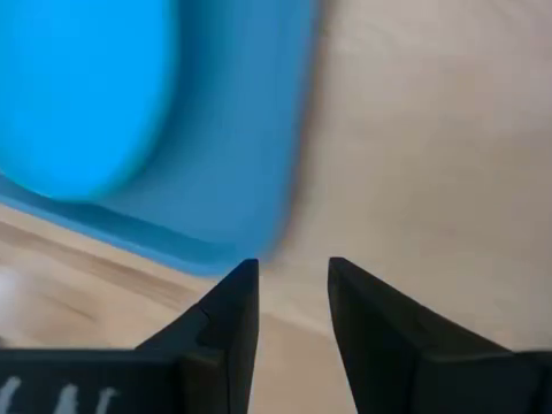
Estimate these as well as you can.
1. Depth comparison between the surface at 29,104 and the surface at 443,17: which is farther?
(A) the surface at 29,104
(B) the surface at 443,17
A
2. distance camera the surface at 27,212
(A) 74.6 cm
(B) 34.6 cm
B
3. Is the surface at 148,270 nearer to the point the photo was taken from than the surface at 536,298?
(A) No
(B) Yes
A
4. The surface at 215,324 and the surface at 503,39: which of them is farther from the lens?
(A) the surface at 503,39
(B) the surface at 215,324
A
